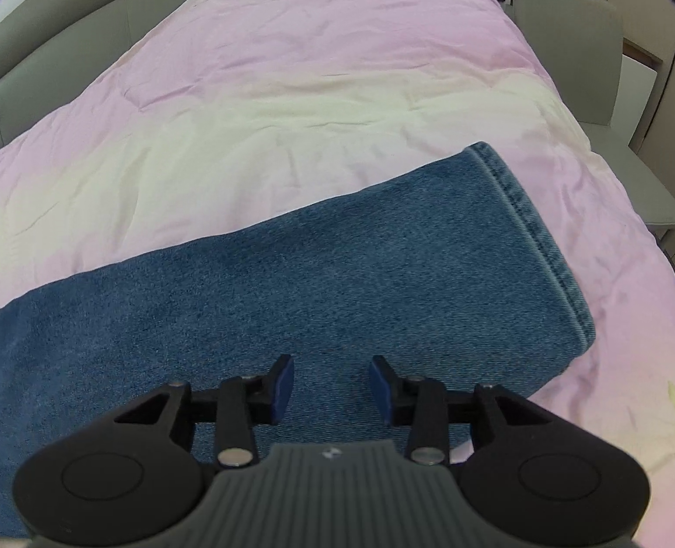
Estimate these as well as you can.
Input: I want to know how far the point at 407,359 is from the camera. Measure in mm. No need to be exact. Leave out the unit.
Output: 189
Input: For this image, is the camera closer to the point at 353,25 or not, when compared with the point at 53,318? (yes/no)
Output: no
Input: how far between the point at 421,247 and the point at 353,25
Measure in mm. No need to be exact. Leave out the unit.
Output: 444
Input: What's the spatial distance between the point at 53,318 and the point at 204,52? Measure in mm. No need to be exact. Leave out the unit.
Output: 481
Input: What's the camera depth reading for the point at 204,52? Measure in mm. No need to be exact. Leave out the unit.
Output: 439
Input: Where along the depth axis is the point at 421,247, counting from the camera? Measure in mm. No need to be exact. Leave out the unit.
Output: 224
